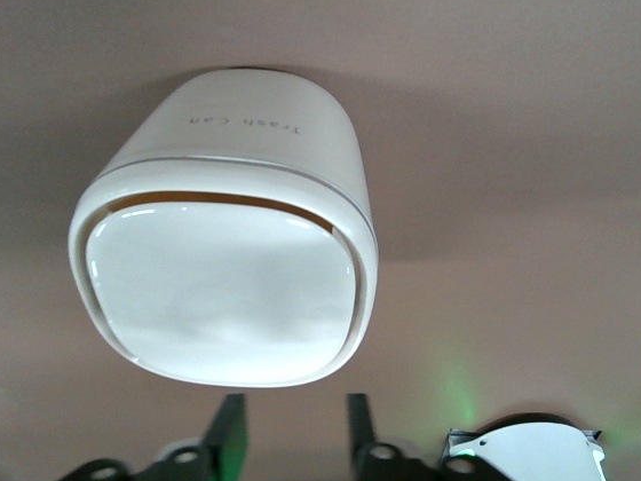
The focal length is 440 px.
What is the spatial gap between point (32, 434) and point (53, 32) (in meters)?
0.528

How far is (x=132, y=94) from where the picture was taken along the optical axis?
273mm

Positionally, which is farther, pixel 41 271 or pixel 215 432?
pixel 41 271

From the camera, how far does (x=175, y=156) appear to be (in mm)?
170

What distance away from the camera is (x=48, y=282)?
382mm

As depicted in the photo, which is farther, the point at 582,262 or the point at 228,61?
the point at 582,262

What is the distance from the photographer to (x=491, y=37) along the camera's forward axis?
9.73 inches

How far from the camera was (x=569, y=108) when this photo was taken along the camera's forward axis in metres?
0.272

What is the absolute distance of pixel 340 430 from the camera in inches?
21.25

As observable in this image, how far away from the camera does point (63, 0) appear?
242 millimetres

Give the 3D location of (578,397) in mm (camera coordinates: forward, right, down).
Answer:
(481, 290, 177)

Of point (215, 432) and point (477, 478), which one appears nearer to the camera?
point (477, 478)

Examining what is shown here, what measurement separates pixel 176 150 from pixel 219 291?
0.059 meters

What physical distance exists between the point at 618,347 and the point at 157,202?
1.490 feet

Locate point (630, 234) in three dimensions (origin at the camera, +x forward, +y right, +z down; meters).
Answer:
(0.333, 0.239, -0.005)

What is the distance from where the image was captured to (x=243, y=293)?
18.5 centimetres

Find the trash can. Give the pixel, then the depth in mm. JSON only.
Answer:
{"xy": [226, 293], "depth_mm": 185}

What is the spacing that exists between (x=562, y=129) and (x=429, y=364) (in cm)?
26.3
